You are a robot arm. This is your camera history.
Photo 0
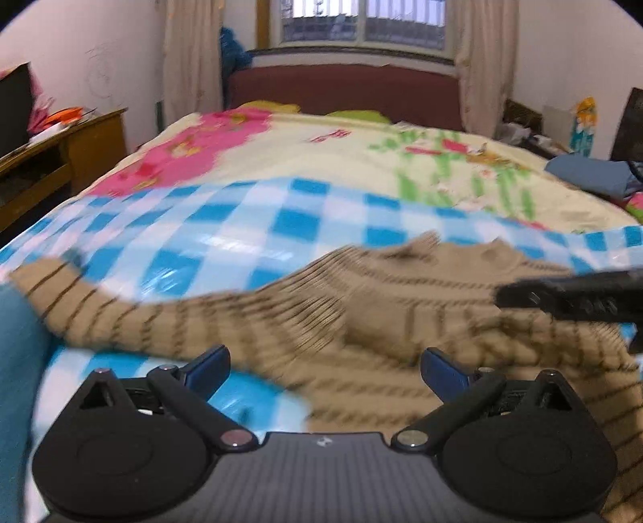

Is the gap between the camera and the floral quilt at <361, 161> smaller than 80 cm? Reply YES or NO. YES
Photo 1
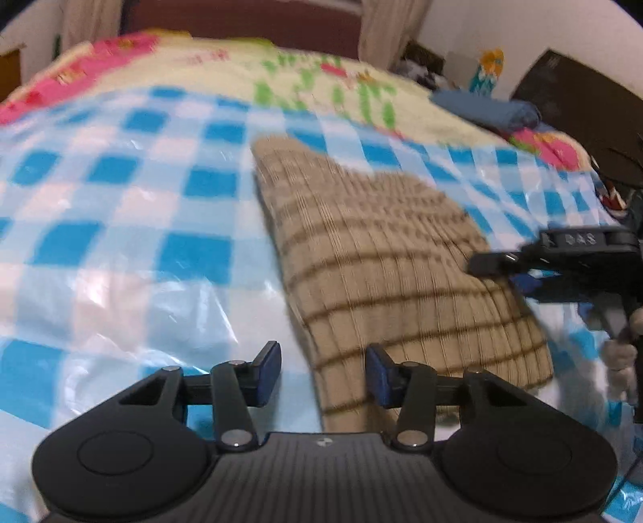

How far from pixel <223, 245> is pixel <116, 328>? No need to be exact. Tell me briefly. Approximately 10 cm.
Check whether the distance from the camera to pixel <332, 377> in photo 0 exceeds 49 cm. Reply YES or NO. NO
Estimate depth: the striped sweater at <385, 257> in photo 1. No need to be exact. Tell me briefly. About 18 cm from the camera.
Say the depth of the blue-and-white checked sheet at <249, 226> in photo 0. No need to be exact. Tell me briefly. 35 cm from the camera.
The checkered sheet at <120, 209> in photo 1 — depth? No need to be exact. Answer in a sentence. It's 21 cm away.
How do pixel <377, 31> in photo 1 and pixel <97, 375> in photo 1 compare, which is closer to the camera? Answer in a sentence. The nearer one is pixel <97, 375> in photo 1.
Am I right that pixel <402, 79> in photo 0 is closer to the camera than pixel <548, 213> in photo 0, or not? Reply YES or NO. NO
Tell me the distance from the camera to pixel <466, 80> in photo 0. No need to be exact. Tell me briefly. 148 cm or so.
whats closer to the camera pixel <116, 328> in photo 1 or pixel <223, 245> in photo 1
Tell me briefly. pixel <116, 328> in photo 1
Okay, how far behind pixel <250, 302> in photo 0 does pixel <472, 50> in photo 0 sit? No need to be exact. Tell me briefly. Estimated 109 cm.
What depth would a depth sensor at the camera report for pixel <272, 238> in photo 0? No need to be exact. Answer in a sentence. It's roughly 34 cm from the lens.
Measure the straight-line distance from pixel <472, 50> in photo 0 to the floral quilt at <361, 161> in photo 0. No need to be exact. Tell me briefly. Around 170 cm, point to point.
